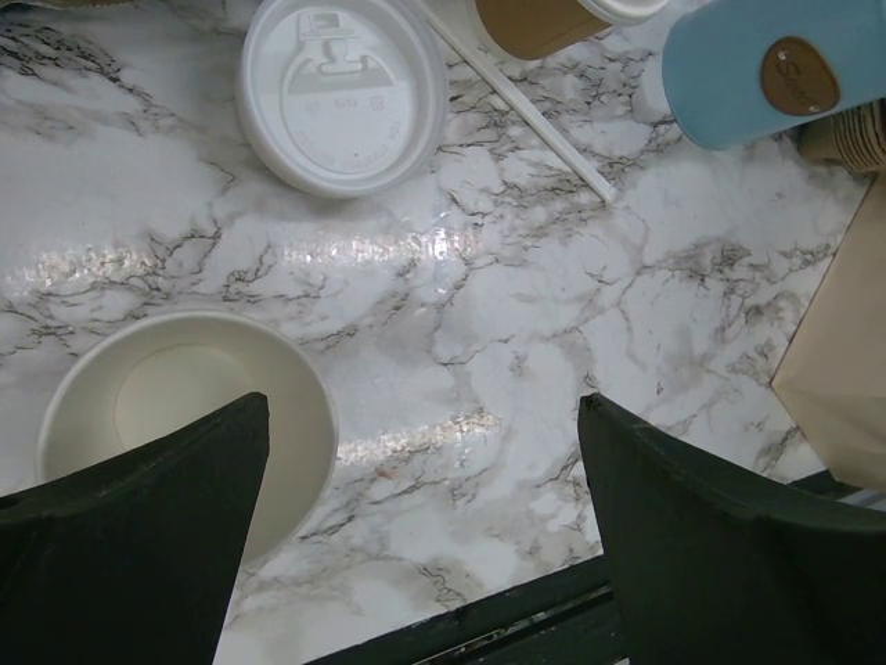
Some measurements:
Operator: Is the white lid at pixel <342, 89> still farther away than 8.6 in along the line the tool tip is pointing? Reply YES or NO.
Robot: NO
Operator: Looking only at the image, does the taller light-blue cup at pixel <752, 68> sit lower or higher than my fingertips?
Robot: higher
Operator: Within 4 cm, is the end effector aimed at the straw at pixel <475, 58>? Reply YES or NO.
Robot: YES
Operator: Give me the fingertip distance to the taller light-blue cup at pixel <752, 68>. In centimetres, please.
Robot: 34.1 cm
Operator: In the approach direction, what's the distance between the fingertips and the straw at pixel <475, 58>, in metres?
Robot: 0.251 m
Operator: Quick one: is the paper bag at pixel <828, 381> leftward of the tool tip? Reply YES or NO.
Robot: NO
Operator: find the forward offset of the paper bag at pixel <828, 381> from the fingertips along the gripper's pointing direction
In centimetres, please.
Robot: 16.9 cm
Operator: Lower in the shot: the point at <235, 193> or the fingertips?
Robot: the fingertips
